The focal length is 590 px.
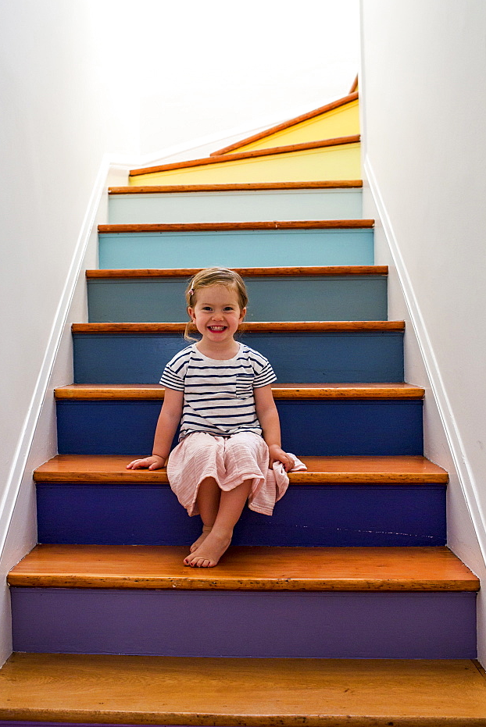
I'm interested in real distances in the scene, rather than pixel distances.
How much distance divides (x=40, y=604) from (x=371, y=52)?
2156mm

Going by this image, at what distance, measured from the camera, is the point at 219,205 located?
2.36 m

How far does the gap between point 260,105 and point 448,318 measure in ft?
9.04

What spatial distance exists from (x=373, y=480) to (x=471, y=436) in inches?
9.3

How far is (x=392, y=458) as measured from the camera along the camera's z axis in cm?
149

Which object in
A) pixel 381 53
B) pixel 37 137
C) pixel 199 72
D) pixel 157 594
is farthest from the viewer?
pixel 199 72

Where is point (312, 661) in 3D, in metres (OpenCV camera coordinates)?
(0.14, 0.59, 1.16)

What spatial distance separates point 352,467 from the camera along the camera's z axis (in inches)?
54.9

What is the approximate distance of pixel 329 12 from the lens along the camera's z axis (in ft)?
11.7

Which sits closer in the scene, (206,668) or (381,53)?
(206,668)

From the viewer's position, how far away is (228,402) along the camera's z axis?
1442 millimetres

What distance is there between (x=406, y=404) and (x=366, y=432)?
13 centimetres

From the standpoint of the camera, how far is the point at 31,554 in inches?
51.1

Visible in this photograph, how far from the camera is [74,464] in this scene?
4.70ft

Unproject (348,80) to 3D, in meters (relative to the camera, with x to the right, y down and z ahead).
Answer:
(0.64, -1.71, 3.59)

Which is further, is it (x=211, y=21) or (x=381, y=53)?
(x=211, y=21)

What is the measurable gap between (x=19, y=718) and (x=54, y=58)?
166cm

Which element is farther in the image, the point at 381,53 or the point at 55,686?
the point at 381,53

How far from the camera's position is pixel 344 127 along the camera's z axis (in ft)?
10.3

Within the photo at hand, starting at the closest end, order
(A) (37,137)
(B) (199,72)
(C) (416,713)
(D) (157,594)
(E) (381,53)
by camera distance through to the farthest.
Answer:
1. (C) (416,713)
2. (D) (157,594)
3. (A) (37,137)
4. (E) (381,53)
5. (B) (199,72)

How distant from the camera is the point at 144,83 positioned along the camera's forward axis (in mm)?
3681

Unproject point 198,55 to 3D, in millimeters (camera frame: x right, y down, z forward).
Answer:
(-273, -1898, 3653)

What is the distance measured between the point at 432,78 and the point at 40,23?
3.38 ft
